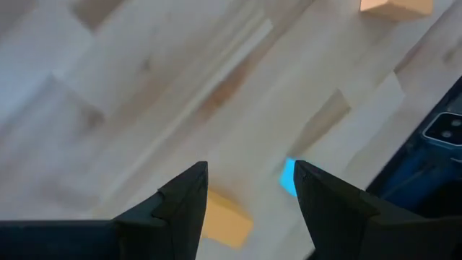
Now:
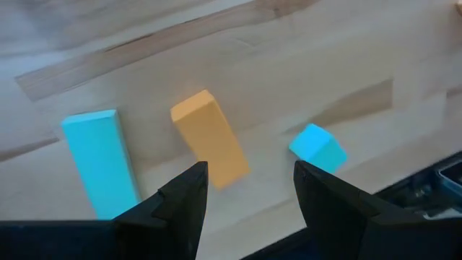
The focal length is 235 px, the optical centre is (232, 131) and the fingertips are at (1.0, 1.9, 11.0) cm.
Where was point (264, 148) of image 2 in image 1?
[261, 193]
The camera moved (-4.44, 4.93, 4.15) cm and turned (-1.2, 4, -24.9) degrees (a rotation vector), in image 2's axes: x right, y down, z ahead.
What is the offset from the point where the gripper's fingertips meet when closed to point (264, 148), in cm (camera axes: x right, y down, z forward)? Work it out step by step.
Same point in image 1: (261, 193)
Lens distortion: small
Corrected for the turn = (261, 193) rotated by (1.2, -4, 24.9) degrees = (217, 191)
Shift in x = 217 - 264 = -47 px
Pixels from centre = 217 - 232 = -15 px
Depth = (focal length * move right - pixels from centre * move ahead) / shift = (235 * (-4.44) - (-15) * 4.15) / (-47) = (-1043.4 - (-62.25)) / (-47) = -981.15 / (-47) = 20.9 cm
Right of the camera = (x - centre x) * depth / focal length = (264 - 232) * 20.9 / 235 = 2.8 cm
Down from the camera = (y - centre y) * depth / focal length = (148 - 131) * 20.9 / 235 = 1.5 cm
Offset = (right, down, depth) - fingertips = (2.8, 1.5, 20.9) - (1.0, 1.9, 11.0) = (1.8, -0.4, 9.9) cm
Would closing now pinch that exact spot? no
